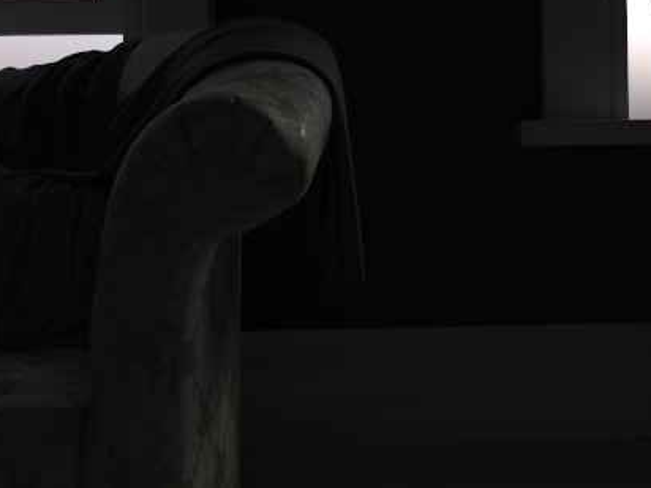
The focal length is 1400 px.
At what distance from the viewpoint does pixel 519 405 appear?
158 inches

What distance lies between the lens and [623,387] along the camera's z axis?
401 centimetres

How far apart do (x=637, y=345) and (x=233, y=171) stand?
77.5 inches

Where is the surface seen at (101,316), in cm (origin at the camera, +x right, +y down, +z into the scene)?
(-37, 12, 243)

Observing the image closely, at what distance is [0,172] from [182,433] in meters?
1.00

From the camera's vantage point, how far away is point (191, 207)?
2.39m

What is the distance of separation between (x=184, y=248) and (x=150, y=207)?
0.29 feet

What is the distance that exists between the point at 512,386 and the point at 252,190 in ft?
6.07

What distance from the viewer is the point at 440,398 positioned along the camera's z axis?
159 inches

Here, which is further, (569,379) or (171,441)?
(569,379)

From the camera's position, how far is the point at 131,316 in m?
2.42

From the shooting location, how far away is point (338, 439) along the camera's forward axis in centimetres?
406

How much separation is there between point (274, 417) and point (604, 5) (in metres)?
1.49

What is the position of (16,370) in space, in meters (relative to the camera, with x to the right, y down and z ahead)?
(-0.55, 0.23, 2.65)

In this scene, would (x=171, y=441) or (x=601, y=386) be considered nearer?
(x=171, y=441)

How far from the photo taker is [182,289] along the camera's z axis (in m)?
2.41

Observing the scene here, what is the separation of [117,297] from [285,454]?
1.66 meters

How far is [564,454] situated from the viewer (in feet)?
12.6

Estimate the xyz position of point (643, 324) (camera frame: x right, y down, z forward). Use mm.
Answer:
(919, 236, 4006)

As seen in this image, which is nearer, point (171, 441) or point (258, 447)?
point (171, 441)

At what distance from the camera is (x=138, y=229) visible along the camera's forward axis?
2.41 metres
